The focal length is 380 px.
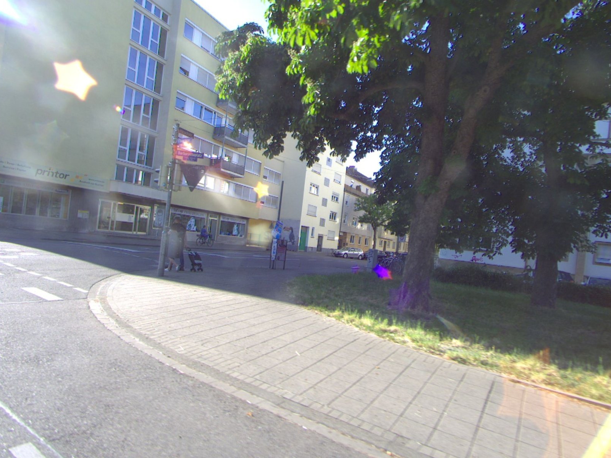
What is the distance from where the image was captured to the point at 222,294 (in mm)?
7996

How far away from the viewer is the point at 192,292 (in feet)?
26.3

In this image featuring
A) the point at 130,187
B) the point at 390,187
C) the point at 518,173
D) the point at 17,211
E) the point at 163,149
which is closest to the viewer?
the point at 518,173

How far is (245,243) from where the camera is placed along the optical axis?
44201mm

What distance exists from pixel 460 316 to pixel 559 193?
6.30 m

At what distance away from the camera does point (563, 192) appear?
11751mm

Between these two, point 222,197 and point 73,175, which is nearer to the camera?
point 73,175

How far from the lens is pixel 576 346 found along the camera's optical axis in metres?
6.60

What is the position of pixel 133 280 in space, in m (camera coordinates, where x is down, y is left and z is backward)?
(1.21, 4.19, -9.14)

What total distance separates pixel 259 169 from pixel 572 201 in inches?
1381

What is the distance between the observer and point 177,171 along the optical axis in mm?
10592

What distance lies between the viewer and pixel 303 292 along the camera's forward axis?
9.05 meters

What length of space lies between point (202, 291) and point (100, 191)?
23268 millimetres

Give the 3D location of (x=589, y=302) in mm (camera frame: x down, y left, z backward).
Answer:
(3092, -12417, -16415)

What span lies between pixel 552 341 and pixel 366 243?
208 ft

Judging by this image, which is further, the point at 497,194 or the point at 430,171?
the point at 497,194

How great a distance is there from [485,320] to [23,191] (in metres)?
27.8

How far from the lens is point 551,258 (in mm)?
12196

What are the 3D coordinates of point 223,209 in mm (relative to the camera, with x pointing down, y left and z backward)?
(-1938, 8442, -38641)

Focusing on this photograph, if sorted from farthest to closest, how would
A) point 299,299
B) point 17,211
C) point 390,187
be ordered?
point 17,211, point 390,187, point 299,299

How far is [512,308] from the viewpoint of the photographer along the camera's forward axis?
37.3 feet

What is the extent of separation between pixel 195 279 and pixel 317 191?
42.1 metres

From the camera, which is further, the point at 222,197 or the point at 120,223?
the point at 222,197
